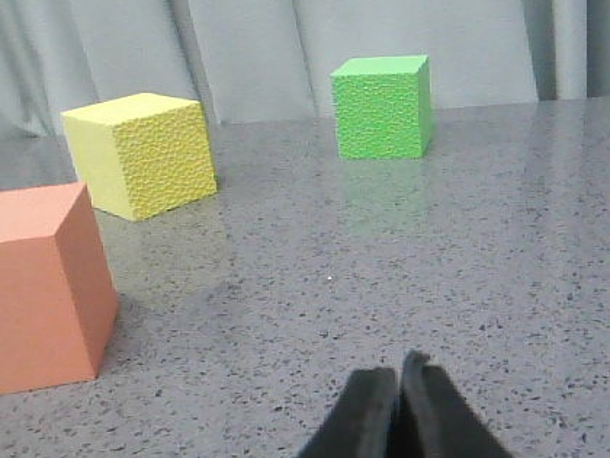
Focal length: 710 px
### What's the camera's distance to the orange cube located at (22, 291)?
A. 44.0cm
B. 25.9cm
B. 25.9cm

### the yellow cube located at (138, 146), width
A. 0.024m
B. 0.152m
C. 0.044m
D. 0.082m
D. 0.082m

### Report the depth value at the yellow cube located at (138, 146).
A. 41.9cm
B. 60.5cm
A. 41.9cm

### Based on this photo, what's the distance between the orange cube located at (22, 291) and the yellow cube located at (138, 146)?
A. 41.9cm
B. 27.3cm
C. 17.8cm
C. 17.8cm

